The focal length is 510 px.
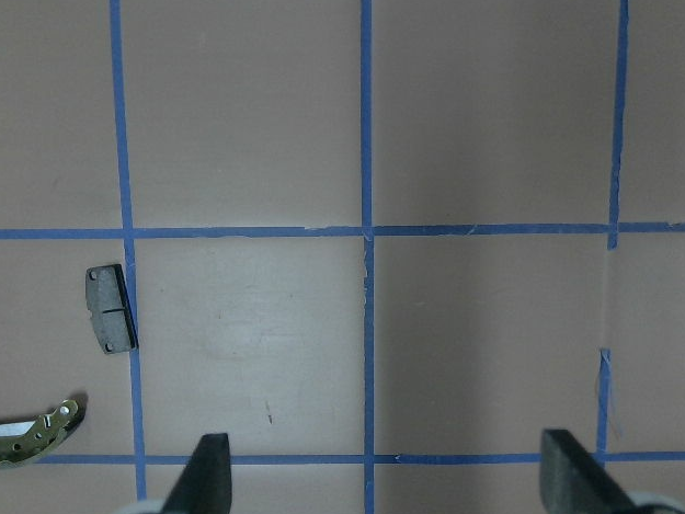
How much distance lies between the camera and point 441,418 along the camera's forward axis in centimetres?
52.6

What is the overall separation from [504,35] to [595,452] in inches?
16.95

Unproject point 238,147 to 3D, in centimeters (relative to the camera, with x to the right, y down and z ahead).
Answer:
(-10.2, -10.7, 49.8)

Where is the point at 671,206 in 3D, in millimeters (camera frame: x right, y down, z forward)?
(324, -50, 499)

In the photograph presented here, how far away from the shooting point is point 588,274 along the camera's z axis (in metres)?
0.508

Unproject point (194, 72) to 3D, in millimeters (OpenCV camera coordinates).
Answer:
(-143, -177, 491)

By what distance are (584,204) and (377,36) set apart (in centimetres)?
25.9

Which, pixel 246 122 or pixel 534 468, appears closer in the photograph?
pixel 246 122

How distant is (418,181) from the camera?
499 millimetres

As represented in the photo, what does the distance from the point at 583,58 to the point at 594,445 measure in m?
0.389

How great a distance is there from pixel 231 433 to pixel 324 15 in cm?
42.7

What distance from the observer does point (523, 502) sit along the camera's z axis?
0.535 meters

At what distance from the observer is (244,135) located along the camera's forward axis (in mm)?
496

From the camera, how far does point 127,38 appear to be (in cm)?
48.8

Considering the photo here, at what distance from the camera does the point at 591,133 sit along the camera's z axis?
492 mm

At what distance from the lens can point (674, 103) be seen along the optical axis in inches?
19.23

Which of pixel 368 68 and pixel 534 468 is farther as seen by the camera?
pixel 534 468

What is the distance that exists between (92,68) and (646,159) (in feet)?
1.785

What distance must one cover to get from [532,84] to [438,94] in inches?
3.52

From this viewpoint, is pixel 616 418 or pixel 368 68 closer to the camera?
pixel 368 68

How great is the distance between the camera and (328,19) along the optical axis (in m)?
0.483
